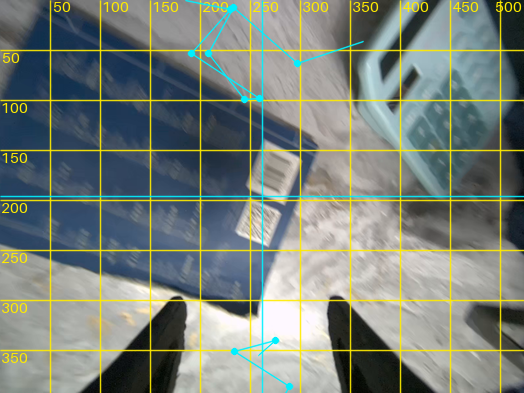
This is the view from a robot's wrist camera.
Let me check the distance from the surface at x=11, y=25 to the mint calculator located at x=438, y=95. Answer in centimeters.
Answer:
Roughly 27.5 centimeters.
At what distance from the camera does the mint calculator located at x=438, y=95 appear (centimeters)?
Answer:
Roughly 15.8 centimeters.
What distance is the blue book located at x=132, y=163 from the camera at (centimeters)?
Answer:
Roughly 14.1 centimeters.
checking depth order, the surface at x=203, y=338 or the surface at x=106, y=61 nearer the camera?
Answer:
The surface at x=106, y=61.
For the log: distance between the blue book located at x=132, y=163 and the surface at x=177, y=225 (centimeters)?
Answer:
Roughly 4.8 centimeters.
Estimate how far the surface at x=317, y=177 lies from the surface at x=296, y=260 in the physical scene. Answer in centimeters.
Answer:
Roughly 6.3 centimeters.
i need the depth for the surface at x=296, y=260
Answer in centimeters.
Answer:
Roughly 17.7 centimeters.
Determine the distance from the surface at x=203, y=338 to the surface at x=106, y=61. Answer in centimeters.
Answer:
Roughly 18.9 centimeters.
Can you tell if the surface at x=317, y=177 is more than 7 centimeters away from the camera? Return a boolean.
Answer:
True
